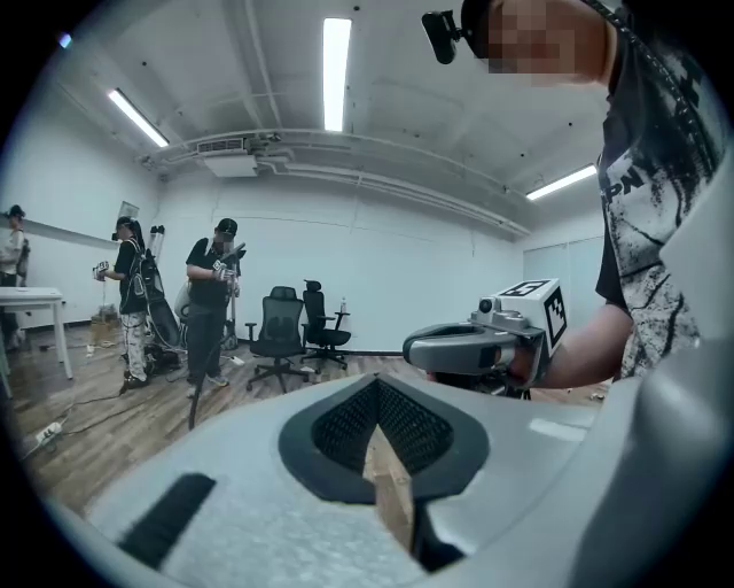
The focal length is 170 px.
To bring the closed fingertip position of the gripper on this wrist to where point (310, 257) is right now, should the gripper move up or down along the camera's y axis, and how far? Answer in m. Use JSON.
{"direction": "up", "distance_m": 0.567}

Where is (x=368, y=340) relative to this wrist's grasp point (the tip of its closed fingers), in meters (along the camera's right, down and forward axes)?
(-0.083, 0.830, 2.780)

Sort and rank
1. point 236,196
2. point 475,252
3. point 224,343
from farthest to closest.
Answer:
point 475,252
point 236,196
point 224,343

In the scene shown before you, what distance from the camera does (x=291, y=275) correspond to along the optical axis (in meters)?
2.678

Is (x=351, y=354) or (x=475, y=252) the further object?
(x=475, y=252)

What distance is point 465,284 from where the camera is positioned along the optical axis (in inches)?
127.71

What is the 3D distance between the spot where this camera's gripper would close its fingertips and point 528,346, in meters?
0.143

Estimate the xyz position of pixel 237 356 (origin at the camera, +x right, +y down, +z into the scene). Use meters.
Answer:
(-1.934, 0.971, 2.022)

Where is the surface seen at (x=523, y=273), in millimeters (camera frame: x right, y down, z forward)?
(3551, -353, 3338)

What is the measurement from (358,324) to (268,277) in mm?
1687

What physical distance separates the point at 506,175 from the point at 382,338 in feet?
13.598

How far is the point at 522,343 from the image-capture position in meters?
0.133

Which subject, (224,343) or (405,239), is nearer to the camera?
(224,343)

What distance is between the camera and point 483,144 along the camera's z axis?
7.232 feet

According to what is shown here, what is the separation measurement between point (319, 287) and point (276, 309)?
0.731 metres

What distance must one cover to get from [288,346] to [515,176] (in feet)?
15.491

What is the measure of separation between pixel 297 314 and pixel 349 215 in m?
1.861

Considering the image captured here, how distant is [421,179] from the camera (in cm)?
281.8

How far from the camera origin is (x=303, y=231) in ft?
8.948

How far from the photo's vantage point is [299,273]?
270.3 cm

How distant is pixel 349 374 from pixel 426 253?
2424 millimetres

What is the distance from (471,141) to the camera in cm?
223.9

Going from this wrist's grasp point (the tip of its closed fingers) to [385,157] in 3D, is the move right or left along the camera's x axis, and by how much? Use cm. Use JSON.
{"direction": "right", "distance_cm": 20.3}

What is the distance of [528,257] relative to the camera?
3.210m

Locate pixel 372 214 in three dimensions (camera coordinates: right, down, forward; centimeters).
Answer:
(-1.8, -133.5, 295.4)

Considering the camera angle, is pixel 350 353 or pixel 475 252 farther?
pixel 475 252

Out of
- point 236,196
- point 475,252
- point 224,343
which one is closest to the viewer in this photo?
point 224,343
